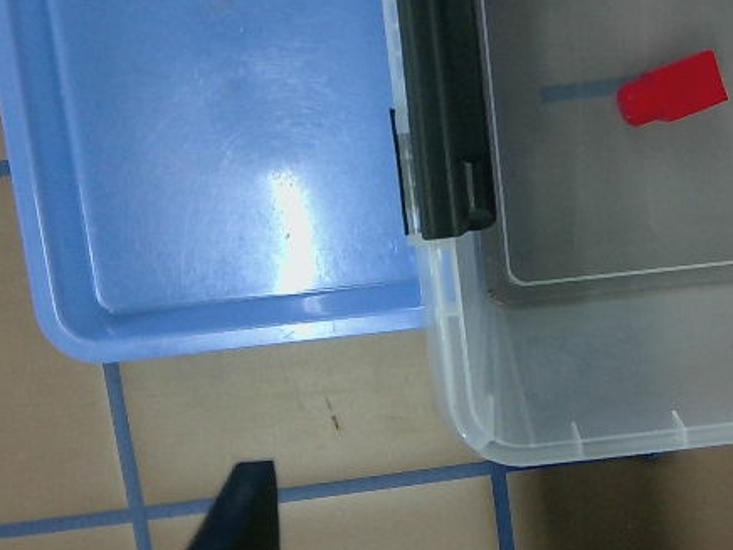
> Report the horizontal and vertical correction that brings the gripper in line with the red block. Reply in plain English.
Getting the TCP in line with the red block takes 11.1 cm right and 8.2 cm up.
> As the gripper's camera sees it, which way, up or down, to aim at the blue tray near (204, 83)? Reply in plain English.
From the wrist cam's viewpoint, getting the tool on the blue tray means going up.
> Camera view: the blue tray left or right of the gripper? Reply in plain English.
To reach the blue tray, the hand has to go left.
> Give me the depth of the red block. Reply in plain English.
The distance from the camera to the red block is 44.7 cm.
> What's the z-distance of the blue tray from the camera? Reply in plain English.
The blue tray lies at roughly 47.8 cm from the camera.
